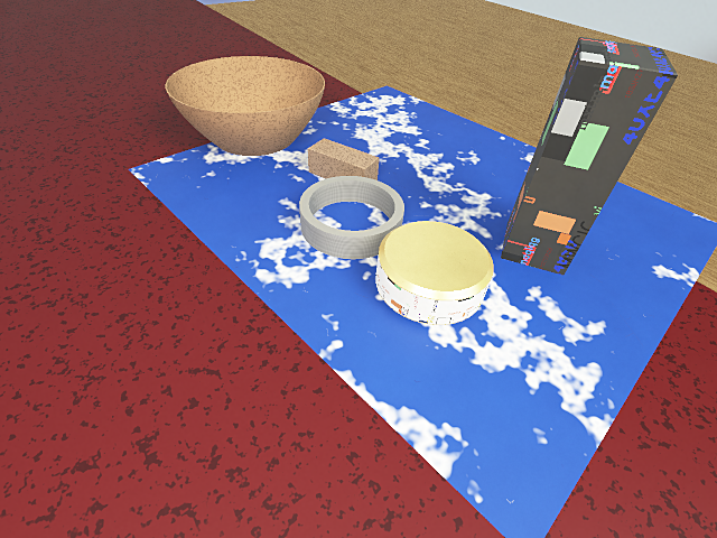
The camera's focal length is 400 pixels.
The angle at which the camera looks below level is 44 degrees.
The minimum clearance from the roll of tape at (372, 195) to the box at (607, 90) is 89 millimeters.
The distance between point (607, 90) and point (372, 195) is 203 millimeters.
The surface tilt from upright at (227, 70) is 21 degrees.
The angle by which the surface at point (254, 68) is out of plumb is 21 degrees.
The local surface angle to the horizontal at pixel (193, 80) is 68 degrees.
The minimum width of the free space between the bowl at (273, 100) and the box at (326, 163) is 28 millimeters.
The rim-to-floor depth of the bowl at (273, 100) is 63 millimeters.
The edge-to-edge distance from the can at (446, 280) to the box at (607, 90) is 33 millimeters.
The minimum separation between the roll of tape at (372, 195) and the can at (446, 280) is 8 millimeters.
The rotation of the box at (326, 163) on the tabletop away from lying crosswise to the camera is 32 degrees.
